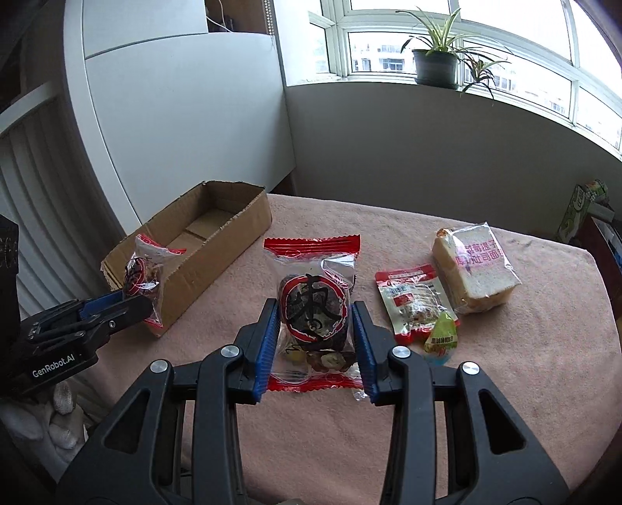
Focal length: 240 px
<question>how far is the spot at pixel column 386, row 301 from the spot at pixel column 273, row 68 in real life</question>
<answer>76.8 cm</answer>
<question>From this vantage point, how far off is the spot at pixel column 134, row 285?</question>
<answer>13.9 cm</answer>
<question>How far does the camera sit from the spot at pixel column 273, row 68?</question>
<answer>62.1 cm</answer>
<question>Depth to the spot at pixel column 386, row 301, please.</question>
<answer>24.7 cm</answer>
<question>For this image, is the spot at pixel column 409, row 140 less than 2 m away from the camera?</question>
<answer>yes</answer>
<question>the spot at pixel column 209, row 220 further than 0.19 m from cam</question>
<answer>yes</answer>
